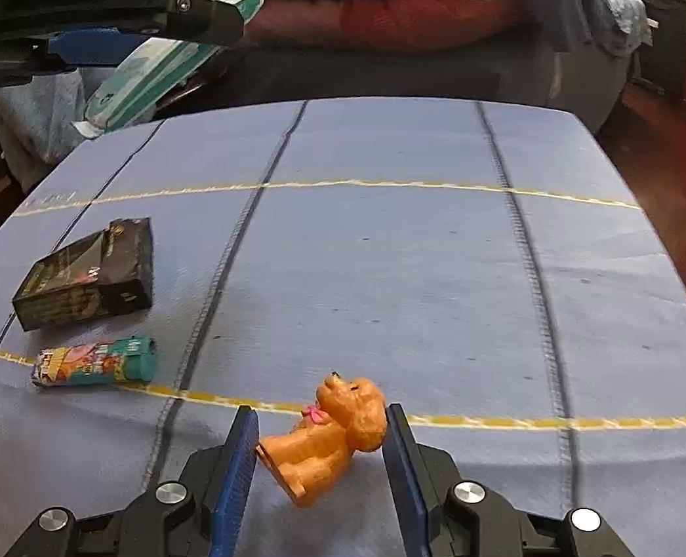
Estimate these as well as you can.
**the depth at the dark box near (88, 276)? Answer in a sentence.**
The dark box near (88, 276) has a depth from the camera of 0.190 metres.

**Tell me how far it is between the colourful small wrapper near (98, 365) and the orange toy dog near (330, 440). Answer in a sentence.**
The distance separating the colourful small wrapper near (98, 365) and the orange toy dog near (330, 440) is roughly 0.130 metres.

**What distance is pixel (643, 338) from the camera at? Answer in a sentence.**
The range from the camera to pixel (643, 338) is 0.157 metres.

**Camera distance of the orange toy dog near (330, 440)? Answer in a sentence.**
From where the picture was taken, the orange toy dog near (330, 440) is about 0.104 metres away.

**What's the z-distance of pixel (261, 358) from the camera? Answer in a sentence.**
The range from the camera to pixel (261, 358) is 0.173 metres.

